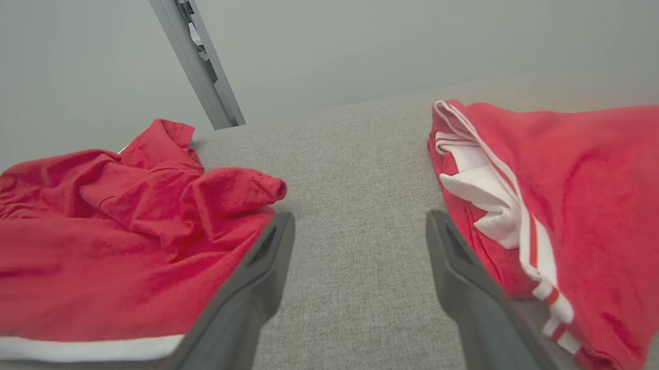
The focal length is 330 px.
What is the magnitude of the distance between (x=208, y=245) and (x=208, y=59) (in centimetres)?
55.4

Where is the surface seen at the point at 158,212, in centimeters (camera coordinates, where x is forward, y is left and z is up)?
(23.0, 11.6, -1.9)

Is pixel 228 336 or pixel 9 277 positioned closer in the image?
pixel 228 336

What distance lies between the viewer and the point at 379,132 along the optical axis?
0.311 m

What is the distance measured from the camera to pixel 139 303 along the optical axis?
19.1cm

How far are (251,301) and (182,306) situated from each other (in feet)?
0.434

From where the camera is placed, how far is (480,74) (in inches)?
24.97

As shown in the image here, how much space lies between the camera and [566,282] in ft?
0.446

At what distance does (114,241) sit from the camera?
23.1 centimetres

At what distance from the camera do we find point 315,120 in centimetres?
37.7

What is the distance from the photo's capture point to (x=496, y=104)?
0.299 meters

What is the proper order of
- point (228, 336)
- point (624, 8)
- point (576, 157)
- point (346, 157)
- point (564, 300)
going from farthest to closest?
point (624, 8) > point (346, 157) > point (576, 157) > point (564, 300) > point (228, 336)

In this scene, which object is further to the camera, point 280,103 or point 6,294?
point 280,103

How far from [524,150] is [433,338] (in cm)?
13.6

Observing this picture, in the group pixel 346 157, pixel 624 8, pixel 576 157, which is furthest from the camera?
pixel 624 8

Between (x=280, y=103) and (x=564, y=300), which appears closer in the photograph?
(x=564, y=300)

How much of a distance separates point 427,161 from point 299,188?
0.341 ft

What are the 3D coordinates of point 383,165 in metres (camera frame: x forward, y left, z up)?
(0.259, -0.043, 0.015)

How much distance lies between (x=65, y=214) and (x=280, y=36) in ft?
1.586

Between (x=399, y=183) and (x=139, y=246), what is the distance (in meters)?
0.185

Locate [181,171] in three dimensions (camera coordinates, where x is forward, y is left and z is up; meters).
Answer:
(0.250, 0.109, 0.010)

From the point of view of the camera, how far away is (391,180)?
0.242 metres

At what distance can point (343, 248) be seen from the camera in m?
0.197
